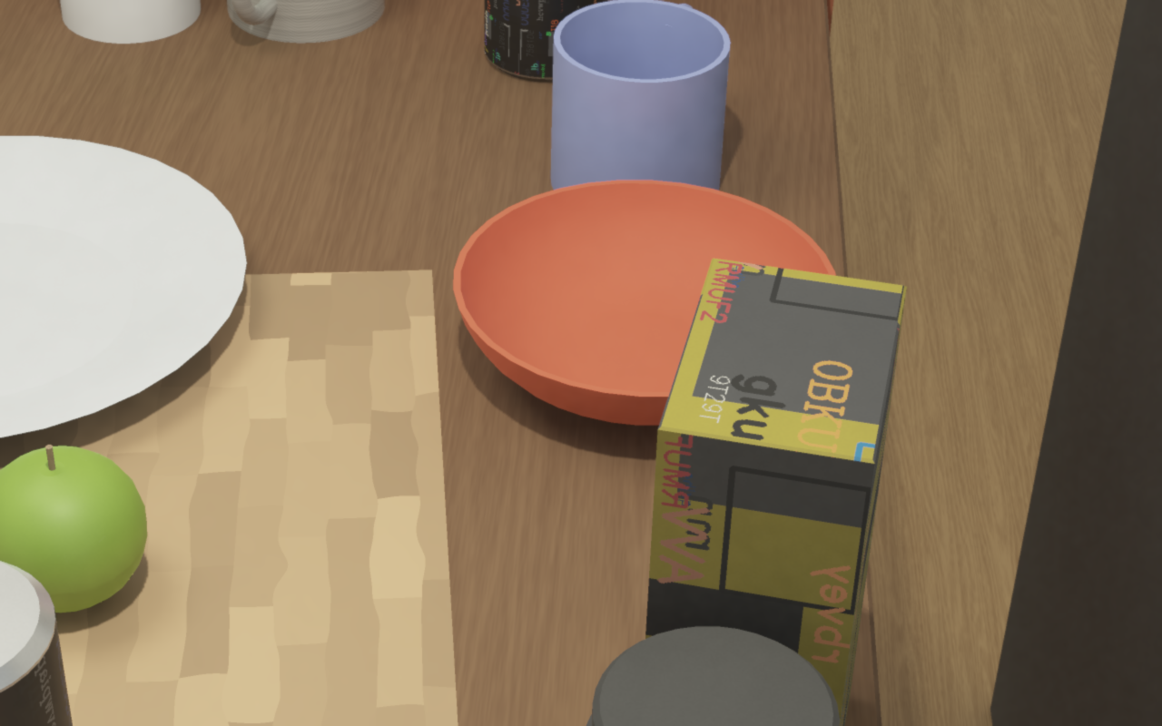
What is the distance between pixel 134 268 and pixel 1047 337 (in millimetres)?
1292

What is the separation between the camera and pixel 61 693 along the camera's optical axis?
2.149ft

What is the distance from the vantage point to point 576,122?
1.03 meters

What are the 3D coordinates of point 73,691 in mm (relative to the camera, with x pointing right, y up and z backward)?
(-183, -119, -787)

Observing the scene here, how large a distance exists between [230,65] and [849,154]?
4.290 feet

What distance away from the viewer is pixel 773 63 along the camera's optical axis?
118.6 cm

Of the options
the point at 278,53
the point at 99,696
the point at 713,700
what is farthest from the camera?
the point at 278,53

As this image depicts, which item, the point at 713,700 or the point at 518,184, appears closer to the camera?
the point at 713,700

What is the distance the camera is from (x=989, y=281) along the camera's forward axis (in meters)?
2.19

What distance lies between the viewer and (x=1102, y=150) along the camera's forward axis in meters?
1.39

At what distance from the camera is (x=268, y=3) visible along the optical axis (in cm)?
117.2

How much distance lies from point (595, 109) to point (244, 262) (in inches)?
7.04

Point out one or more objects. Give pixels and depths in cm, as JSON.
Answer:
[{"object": "box", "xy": [775, 461], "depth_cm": 62.4}, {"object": "bowl", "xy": [609, 287], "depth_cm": 99.3}]

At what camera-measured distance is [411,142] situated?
1.11 m

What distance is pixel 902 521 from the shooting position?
1883 mm

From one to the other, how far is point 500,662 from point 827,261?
0.25 metres

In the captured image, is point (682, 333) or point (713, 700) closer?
point (713, 700)

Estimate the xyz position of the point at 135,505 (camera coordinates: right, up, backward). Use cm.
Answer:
(-16.5, -5.3, -80.8)
